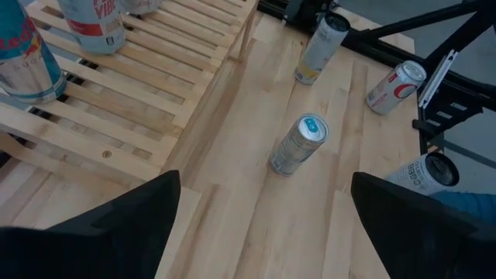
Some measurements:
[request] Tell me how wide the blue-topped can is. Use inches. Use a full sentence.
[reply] The blue-topped can is approximately 2.0 inches in width.
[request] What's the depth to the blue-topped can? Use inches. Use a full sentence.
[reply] The range from the camera to the blue-topped can is 15.0 inches.
